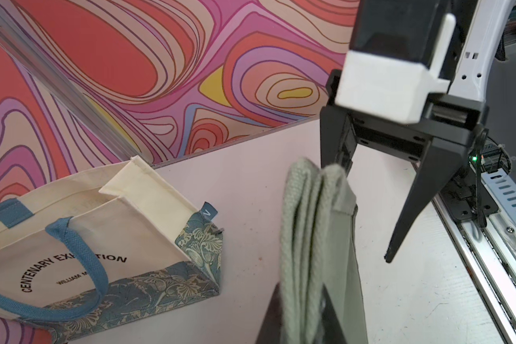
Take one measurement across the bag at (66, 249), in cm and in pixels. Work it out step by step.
Physical span: about 27.9 cm
Edges: (46, 184), (92, 333)
Span in pixels = sqrt((92 - 46)^2 + (333 - 184)^2) = 156 px
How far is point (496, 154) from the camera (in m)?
0.49
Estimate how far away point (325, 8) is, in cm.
58.8
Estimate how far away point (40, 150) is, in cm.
58.0
